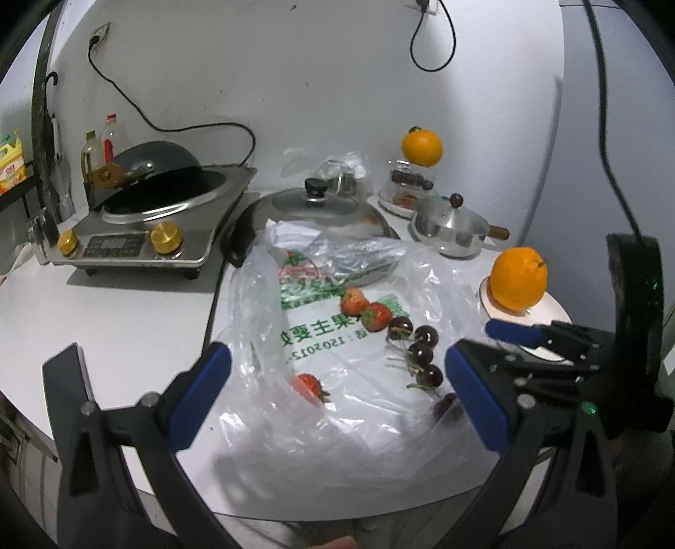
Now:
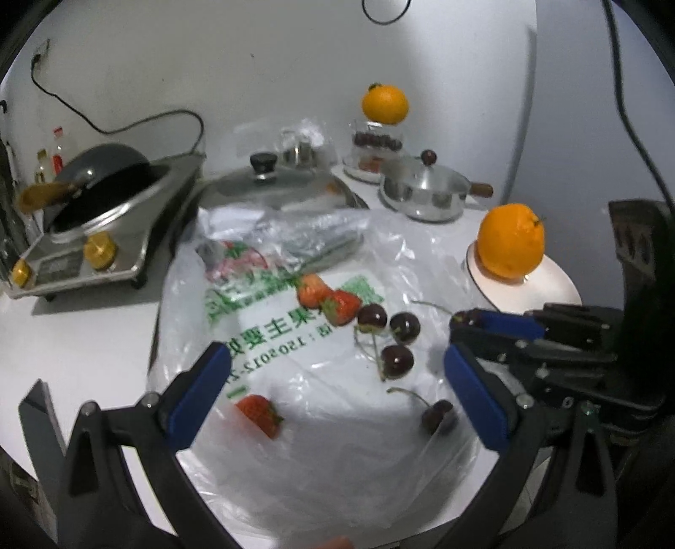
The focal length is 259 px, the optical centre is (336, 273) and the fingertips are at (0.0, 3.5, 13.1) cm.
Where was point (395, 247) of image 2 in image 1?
[424, 273]
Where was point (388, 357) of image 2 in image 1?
[411, 359]
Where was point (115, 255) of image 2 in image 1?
[181, 245]
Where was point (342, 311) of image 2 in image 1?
[378, 319]
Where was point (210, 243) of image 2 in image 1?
[275, 249]
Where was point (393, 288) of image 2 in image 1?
[417, 307]
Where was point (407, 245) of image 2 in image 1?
[434, 273]
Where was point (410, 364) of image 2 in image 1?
[428, 366]
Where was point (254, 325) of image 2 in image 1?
[302, 323]
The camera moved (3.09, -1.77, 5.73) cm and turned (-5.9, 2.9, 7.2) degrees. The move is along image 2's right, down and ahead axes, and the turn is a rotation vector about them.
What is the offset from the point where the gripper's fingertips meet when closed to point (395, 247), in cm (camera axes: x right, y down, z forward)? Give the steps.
Match in image 1: (424, 273)
Lens distortion: too large to triangulate
Depth ≈ 24.8 cm
Right of the camera ≈ 5.9 cm
Down from the camera ≈ -2.6 cm
Offset = (right, down, depth) - fingertips = (5.9, -2.6, 24.8) - (0.0, 3.5, 13.1) = (5.9, -6.1, 11.7) cm
Between the fingers? no
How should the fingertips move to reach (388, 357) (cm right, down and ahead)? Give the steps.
Match in image 1: (411, 359)
Lens distortion: small
Corrected for the turn = (411, 359) rotated by (5.9, -2.9, -7.2) degrees = (403, 321)
Shift in y = 321 - 357 = -36 px
Pixels from centre = 321 - 273 = 48 px
Depth = (focal length * move down - pixels from centre * move ahead) / shift = (259 * (-1.77) - 48 * 5.73) / (-36) = (-458.43 - 275.04) / (-36) = -733.47 / (-36) = 20.4 cm
Right of the camera ≈ 4.4 cm
Down from the camera ≈ 7.0 cm
Offset = (right, down, depth) - fingertips = (4.4, 7.0, 20.4) - (0.0, 3.5, 13.1) = (4.4, 3.5, 7.3) cm
Between the fingers? no
